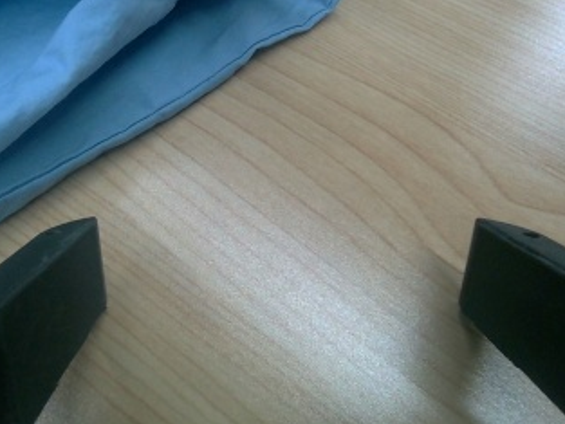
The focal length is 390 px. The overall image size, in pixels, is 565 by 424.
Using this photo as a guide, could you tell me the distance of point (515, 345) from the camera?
0.257 ft

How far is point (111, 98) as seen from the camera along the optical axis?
121 mm

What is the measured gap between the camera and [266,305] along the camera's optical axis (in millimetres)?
99

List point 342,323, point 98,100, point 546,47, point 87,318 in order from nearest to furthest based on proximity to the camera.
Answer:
point 87,318 < point 342,323 < point 98,100 < point 546,47

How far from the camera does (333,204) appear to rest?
113mm

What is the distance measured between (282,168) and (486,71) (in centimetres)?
8.3

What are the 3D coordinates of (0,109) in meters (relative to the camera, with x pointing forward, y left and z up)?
(0.100, 0.077, 0.028)

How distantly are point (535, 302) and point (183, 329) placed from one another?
0.073 m

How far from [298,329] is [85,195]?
70 mm

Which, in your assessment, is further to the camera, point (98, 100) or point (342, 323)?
point (98, 100)

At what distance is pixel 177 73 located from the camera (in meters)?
0.128

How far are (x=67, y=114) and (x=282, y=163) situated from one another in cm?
6.8

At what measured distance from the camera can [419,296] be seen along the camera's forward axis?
103 mm

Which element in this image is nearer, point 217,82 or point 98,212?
point 98,212

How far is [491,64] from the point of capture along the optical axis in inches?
5.67

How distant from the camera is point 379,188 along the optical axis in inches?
4.60

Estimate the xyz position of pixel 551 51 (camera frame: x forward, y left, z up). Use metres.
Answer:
(0.149, -0.096, 0.058)

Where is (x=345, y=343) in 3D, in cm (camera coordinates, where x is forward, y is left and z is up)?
(9.6, -1.5, -3.2)

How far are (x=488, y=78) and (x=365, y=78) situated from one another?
42 mm

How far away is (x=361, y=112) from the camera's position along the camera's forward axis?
0.129m

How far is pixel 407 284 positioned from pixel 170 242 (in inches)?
2.48

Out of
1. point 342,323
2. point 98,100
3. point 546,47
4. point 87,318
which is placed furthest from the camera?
point 546,47

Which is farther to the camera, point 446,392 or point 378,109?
point 378,109
